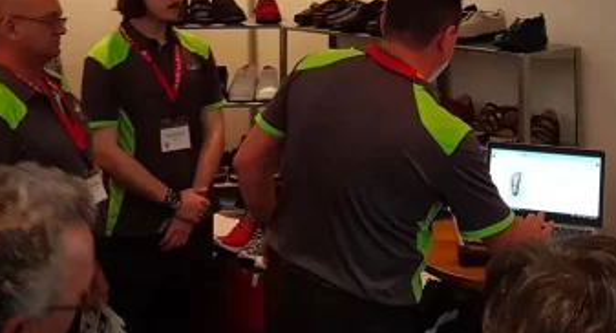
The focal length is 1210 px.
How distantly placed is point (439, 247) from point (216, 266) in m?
0.68

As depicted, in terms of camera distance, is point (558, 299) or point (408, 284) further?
point (408, 284)

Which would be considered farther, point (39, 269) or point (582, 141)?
point (582, 141)

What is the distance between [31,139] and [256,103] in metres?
1.86

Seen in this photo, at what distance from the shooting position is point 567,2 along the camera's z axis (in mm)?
3856

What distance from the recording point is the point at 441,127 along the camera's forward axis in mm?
2399

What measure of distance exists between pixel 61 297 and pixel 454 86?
3038 millimetres

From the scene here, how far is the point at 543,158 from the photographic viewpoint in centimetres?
373

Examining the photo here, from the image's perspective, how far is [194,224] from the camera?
130 inches

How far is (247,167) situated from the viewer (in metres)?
2.75

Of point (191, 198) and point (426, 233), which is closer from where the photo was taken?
point (426, 233)

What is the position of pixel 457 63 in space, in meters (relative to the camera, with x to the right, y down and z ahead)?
(0.54, -0.37, 4.30)

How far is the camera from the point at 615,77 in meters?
3.74

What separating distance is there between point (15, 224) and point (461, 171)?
1.17 metres

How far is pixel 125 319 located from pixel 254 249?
0.44 meters

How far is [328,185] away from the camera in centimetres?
250

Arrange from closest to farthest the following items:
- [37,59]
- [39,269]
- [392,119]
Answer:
[39,269], [392,119], [37,59]

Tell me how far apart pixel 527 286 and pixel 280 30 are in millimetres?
3896

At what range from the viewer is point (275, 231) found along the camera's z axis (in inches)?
106

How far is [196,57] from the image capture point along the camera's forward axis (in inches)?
132

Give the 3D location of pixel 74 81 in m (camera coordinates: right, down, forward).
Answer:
(-0.90, -0.33, 4.68)

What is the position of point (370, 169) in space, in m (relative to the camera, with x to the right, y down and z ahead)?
(0.13, 0.01, 2.44)

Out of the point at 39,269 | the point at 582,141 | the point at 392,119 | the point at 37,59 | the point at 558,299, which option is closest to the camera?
the point at 558,299
